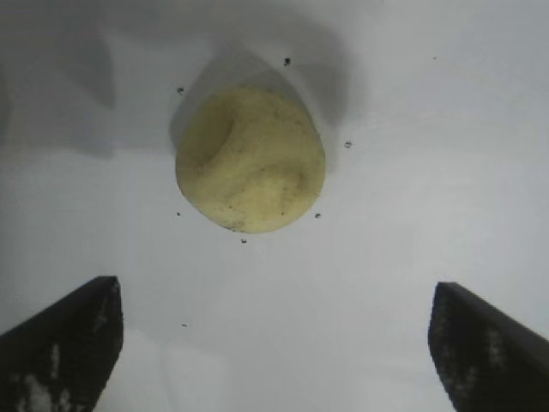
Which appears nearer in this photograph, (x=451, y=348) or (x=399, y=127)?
(x=451, y=348)

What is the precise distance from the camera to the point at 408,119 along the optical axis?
178 mm

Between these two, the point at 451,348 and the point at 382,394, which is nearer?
the point at 451,348

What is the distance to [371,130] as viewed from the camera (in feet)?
0.592

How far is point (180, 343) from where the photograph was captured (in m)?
0.212

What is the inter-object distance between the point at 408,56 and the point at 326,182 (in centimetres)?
5.9

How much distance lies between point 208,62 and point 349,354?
5.73 inches

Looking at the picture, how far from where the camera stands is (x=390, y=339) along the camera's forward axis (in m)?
0.205

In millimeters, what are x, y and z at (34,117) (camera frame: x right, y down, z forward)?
(-102, -33, 186)

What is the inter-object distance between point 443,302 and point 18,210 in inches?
7.09

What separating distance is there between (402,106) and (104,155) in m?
0.126

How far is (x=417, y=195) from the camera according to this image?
0.186 metres

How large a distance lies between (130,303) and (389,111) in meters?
0.145

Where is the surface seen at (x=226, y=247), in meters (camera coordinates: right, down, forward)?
(-0.023, 0.023, 0.198)

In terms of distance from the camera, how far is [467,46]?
0.169 meters

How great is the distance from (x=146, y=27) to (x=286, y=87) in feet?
0.196

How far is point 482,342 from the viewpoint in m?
0.097

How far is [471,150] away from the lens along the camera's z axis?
0.588 feet

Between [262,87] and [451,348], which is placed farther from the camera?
[262,87]

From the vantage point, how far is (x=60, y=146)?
0.620 feet

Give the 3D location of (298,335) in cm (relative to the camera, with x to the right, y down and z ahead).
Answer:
(1.0, 6.5, 20.7)
